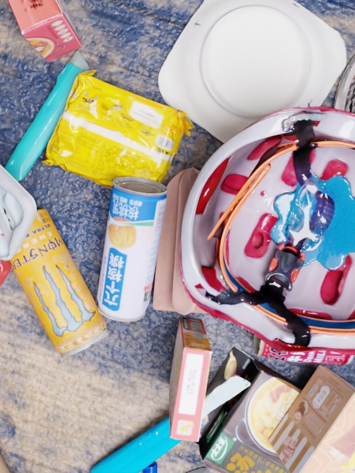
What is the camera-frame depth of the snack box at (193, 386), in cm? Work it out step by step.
Edge pixels: (198, 318), (180, 440)
Physical size parallel to the image plane: about 11.6 cm
Apparent size = sqrt((198 - 180)^2 + (440 - 318)^2) = 123 px
Focal length: about 600 px
Depth = focal length * physical size / apparent size = 600 * 11.6 / 123 = 56.6 cm
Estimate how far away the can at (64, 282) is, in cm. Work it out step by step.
Edge pixels: (37, 209), (104, 337)
Physical size parallel to the image plane: about 14.6 cm
Apparent size = sqrt((104 - 37)^2 + (337 - 209)^2) = 144 px
Depth = focal length * physical size / apparent size = 600 * 14.6 / 144 = 60.8 cm
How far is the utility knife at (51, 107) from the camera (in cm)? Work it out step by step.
Edge pixels: (84, 58), (13, 176)
Physical size parallel to the image plane: about 14.4 cm
Apparent size = sqrt((84 - 13)^2 + (176 - 58)^2) = 138 px
Depth = focal length * physical size / apparent size = 600 * 14.4 / 138 = 62.6 cm
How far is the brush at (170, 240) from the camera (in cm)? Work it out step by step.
Edge pixels: (176, 174), (183, 315)
Physical size parallel to the image plane: about 14.2 cm
Apparent size = sqrt((183 - 176)^2 + (315 - 174)^2) = 141 px
Depth = focal length * physical size / apparent size = 600 * 14.2 / 141 = 60.4 cm
